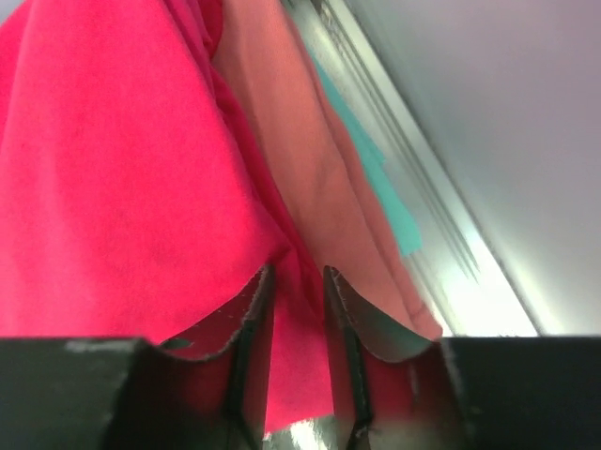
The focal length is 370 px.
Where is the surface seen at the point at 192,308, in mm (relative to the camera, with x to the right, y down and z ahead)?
(-46, 33, 150)

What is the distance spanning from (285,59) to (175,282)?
0.104 m

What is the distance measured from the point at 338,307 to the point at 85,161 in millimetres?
119

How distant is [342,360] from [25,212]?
0.481 ft

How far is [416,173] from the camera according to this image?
0.184m

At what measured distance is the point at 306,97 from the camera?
15.3cm

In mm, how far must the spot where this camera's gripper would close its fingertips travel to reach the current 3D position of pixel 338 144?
59

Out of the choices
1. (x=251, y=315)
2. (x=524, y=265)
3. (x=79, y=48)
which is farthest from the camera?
(x=524, y=265)

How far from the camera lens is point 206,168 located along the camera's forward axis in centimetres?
14.7

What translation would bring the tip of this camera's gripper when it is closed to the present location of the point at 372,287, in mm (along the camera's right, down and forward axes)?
(30, 5, 2)

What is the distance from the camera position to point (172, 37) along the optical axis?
0.474 ft

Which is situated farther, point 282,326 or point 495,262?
point 495,262

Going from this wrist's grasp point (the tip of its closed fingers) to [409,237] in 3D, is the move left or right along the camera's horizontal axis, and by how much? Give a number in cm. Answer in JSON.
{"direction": "right", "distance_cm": 5.0}

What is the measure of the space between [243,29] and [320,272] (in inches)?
4.46

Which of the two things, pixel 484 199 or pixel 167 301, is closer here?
pixel 167 301

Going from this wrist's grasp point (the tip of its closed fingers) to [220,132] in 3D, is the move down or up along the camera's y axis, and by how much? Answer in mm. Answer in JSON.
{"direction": "up", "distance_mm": 58}

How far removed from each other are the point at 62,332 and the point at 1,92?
110 mm

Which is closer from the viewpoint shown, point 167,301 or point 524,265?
point 167,301

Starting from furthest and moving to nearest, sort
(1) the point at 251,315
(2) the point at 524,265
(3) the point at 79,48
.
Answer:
(2) the point at 524,265
(3) the point at 79,48
(1) the point at 251,315

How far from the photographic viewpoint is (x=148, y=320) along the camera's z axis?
0.492ft

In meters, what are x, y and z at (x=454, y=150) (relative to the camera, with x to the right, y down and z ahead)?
(0.073, -0.038, 0.178)

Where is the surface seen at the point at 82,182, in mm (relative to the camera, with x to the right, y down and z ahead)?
(-90, -19, 148)

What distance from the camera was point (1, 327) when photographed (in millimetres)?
161

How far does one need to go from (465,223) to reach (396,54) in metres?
0.091

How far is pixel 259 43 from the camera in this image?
0.525 feet

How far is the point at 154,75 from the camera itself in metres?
0.146

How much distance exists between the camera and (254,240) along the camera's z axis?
14.4 centimetres
